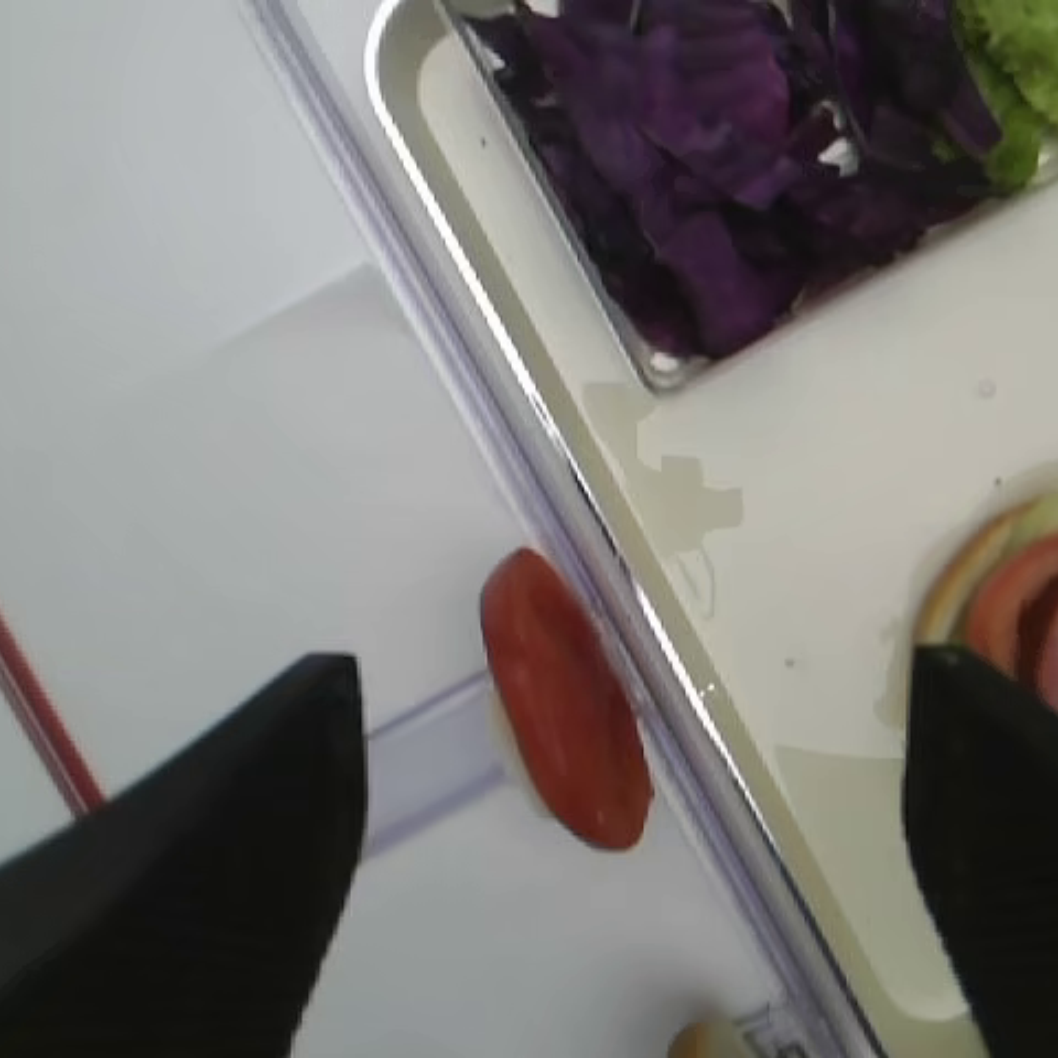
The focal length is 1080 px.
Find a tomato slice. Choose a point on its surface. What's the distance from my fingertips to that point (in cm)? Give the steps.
Where the fingertips would meet: at (637, 727), depth ≈ 12.1 cm
Tomato slice: at (560, 688), depth ≈ 28.4 cm
Ahead = object depth - fingertip depth = 28.4 - 12.1 = 16.3 cm
Right of the fingertips ≈ -1.9 cm
Down from the fingertips ≈ 2.7 cm
Total distance = sqrt(ahead^2 + right^2 + down^2) = sqrt(16.3^2 + (-1.9)^2 + 2.7^2) = 16.6 cm
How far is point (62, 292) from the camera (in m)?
0.329
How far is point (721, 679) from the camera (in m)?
0.342
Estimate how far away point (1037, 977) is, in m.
0.082
